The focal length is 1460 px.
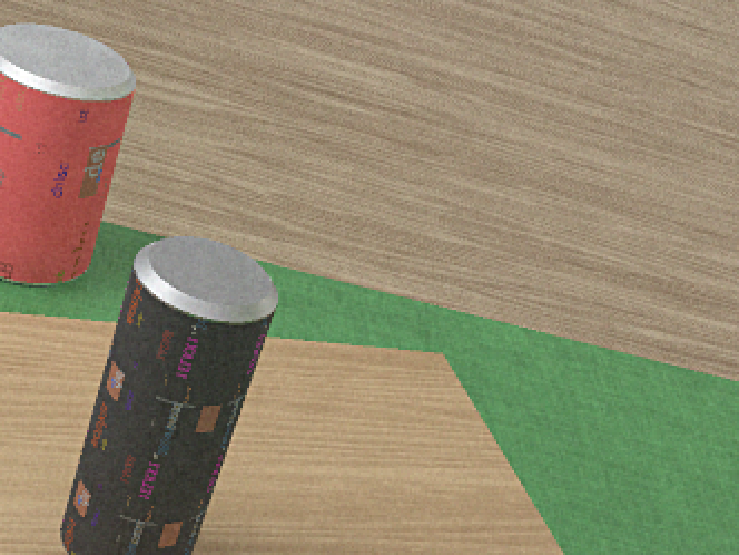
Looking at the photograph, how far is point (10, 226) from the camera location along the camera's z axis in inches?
27.72

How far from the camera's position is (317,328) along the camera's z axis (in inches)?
30.87

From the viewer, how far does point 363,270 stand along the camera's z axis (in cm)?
238.1

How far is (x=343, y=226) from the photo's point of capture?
249.7 centimetres

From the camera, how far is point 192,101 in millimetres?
2738

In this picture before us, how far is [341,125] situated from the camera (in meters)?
2.87

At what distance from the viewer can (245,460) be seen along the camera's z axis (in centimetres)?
66.1

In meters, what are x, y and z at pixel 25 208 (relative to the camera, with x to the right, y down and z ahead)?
(-0.164, -0.033, 0.700)

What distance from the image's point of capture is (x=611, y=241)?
2.82 metres
